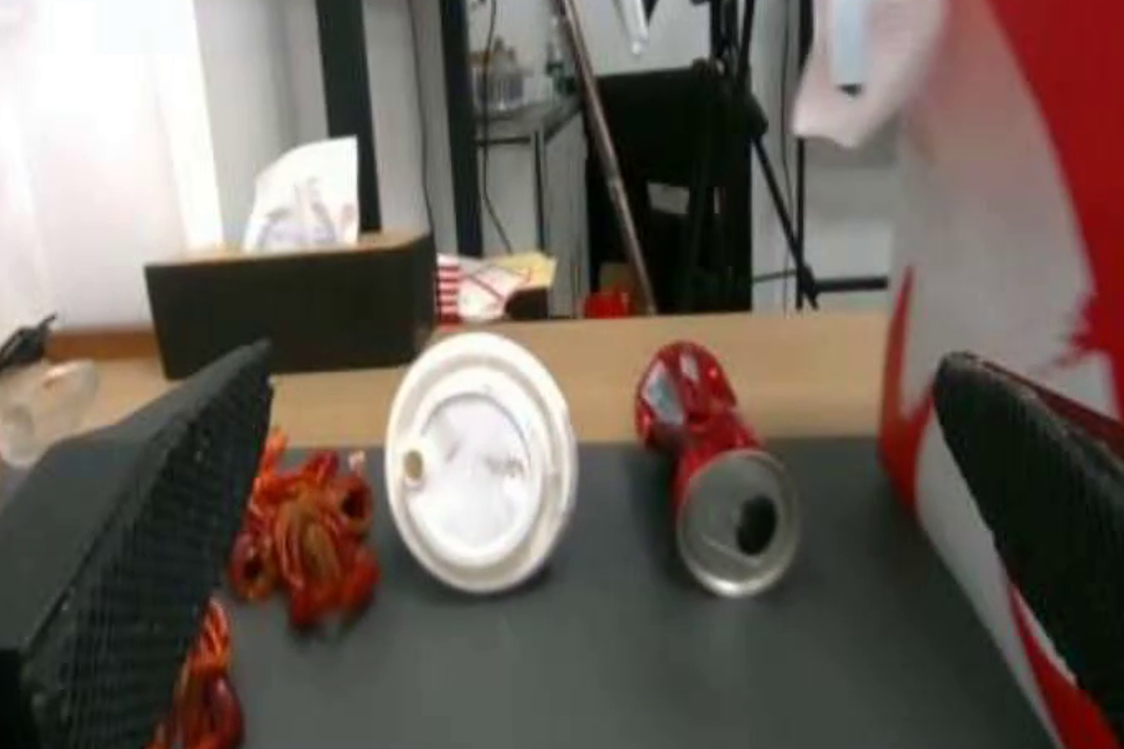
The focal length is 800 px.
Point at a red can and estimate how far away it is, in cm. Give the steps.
Pixel: (738, 528)
Opposite edges: (673, 345), (761, 591)
Apparent span = √((761 − 673)² + (591 − 345)²) = 261 px
Physical span ≈ 12.5 cm
Distance = focal length × physical span / apparent span = 800 × 12.5 / 261 = 38.3 cm
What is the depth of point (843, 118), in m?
0.23
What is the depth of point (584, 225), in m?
2.61
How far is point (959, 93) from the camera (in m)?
0.27
